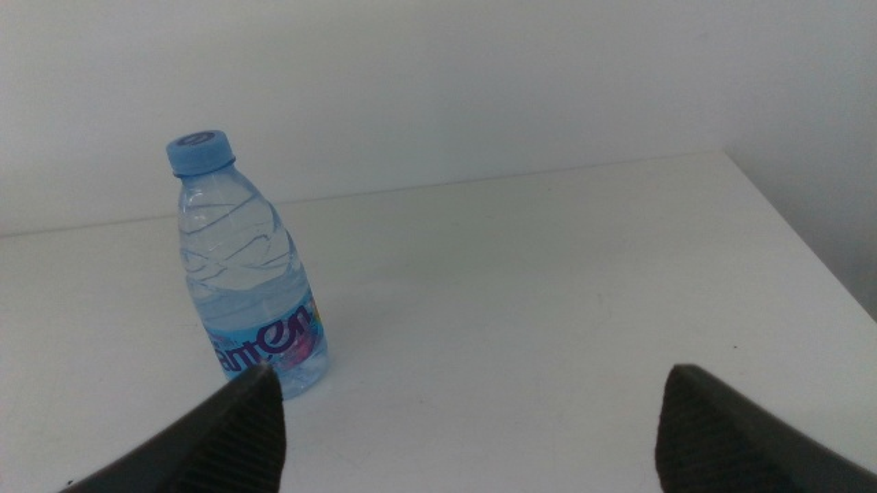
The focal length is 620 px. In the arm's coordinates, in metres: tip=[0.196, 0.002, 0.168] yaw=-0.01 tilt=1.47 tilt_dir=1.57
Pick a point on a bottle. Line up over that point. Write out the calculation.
Bottle: pixel (248, 267)
Going straight down, the gripper lands: below the picture
Gap right in the picture: about -0.121 m
Gap up in the picture: about 0.207 m
Picture right, in the arm's axes = (cos(yaw), sin(yaw)) = (cos(-0.01), sin(-0.01)) = (1.000, -0.010)
Picture up, in the arm's axes = (-sin(yaw), cos(yaw)) = (0.010, 1.000)
Move = gap right * picture right + gap up * picture up = -0.121 * (1.000, -0.010) + 0.207 * (0.010, 1.000) = (-0.119, 0.208) m
Target = tip + move = (0.196, 0.002) + (-0.119, 0.208) = (0.077, 0.210) m
Length of the move = sqrt((-0.119)^2 + 0.208^2) = 0.240 m
Lined up to begin with (within 0.02 m)? 0.240 >= 0.02, so no
